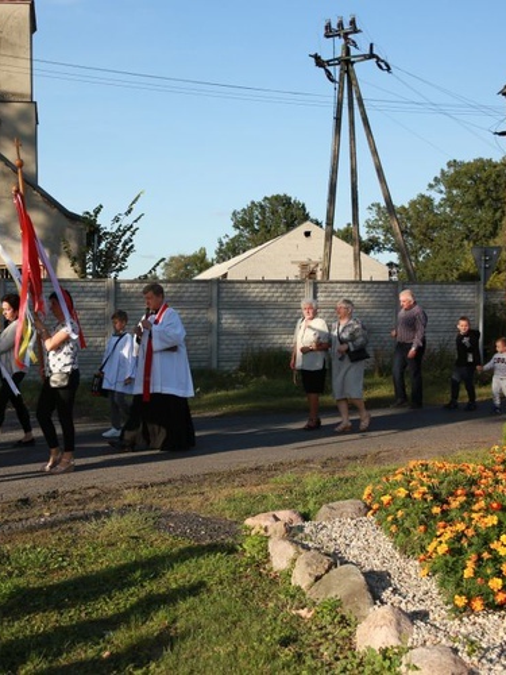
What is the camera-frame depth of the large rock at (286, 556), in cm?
608.2
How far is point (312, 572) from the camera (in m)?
5.705
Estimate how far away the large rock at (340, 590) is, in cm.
532.4
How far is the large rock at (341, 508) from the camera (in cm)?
720.7
